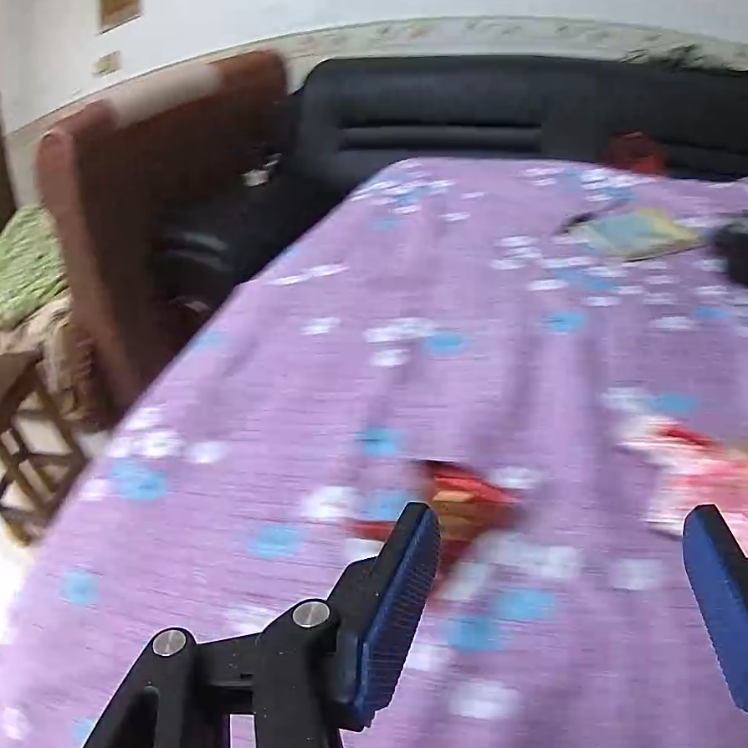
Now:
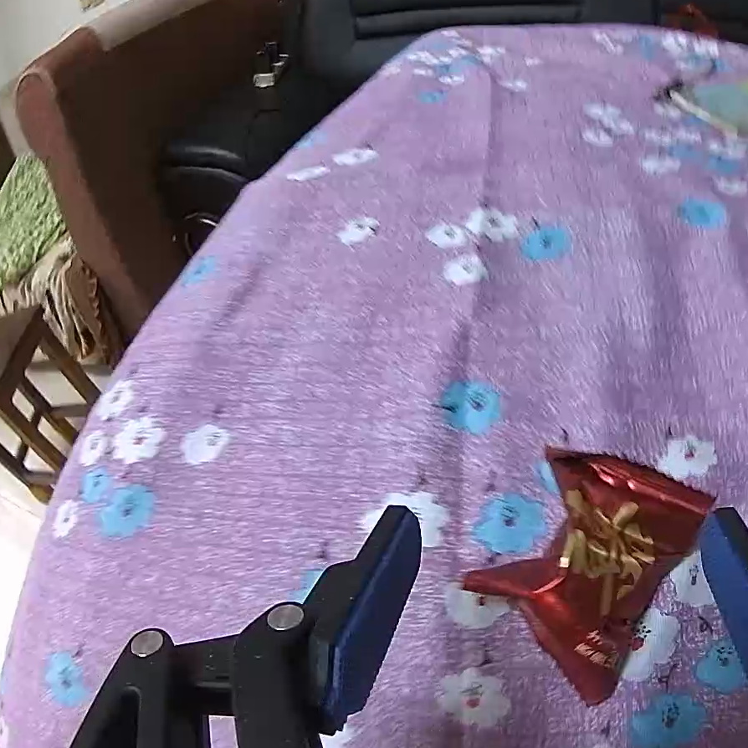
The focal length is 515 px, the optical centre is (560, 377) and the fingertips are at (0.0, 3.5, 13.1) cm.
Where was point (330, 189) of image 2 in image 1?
[304, 293]
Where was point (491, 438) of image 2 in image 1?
[389, 460]
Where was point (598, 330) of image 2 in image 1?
[471, 400]
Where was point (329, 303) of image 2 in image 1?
[295, 371]
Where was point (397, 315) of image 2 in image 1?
[340, 383]
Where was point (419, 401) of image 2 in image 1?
[346, 435]
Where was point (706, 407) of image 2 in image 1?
[535, 449]
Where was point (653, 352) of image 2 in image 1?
[506, 415]
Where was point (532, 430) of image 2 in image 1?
[418, 457]
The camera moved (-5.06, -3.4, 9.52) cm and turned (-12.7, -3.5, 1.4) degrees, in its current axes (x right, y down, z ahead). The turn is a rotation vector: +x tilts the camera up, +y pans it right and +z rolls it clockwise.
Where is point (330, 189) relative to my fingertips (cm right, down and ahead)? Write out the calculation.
In image 1: (304, 293)
Lens distortion: too large to triangulate
Depth by eye ~ 26.4 cm
Right of the camera ~ -13.4 cm
Down from the camera ~ -11.0 cm
Offset = (right, down, depth) - fingertips = (-13.4, -11.0, 26.4) - (0.0, 3.5, 13.1) = (-13.4, -14.5, 13.3) cm
Between the fingers? no
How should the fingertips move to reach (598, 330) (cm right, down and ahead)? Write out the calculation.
In image 1: (471, 400)
Lens distortion: small
With the camera's turn undone = (471, 400) rotated by (12.7, 3.5, -1.4) degrees = (501, 287)
Disparity in x = 501 - 598 = -97 px
Pixels from centre = 501 - 560 = -59 px
Depth = (focal length * move right - pixels from centre * move ahead) / disparity = (515 * (-5.06) - (-59) * 9.52) / (-97) = (-2605.9 - (-561.68)) / (-97) = -2044.22 / (-97) = 21.1 cm
Right of the camera = (x - centre x) * depth / focal length = (598 - 560) * 21.1 / 515 = 1.6 cm
Down from the camera = (y - centre y) * depth / focal length = (330 - 377) * 21.1 / 515 = -1.9 cm
Offset = (right, down, depth) - fingertips = (1.6, -1.9, 21.1) - (0.0, 3.5, 13.1) = (1.6, -5.4, 8.0) cm
Between the fingers? no
